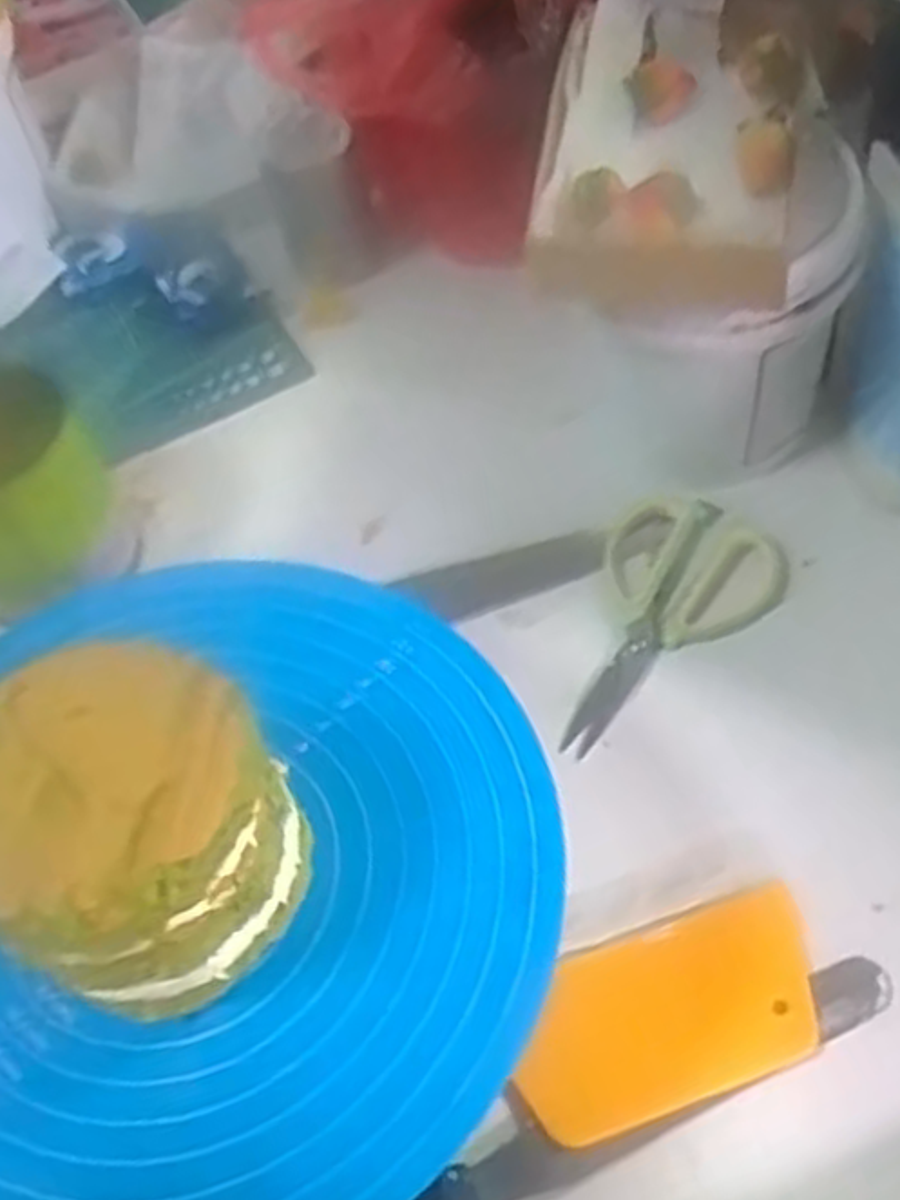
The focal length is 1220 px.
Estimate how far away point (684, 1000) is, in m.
0.537
